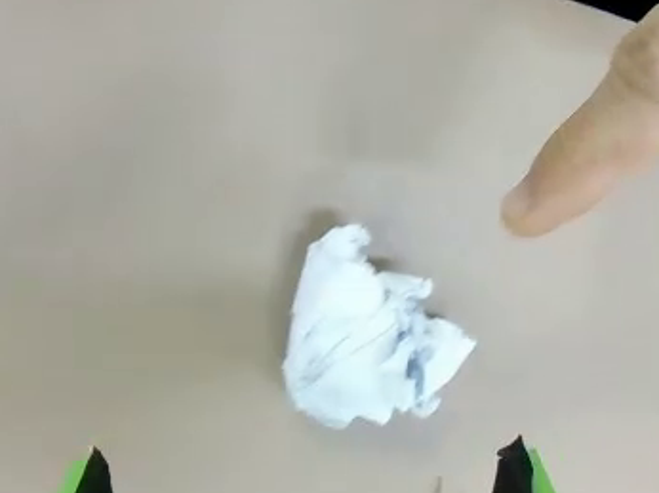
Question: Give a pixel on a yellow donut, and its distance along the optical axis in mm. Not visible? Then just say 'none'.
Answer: none

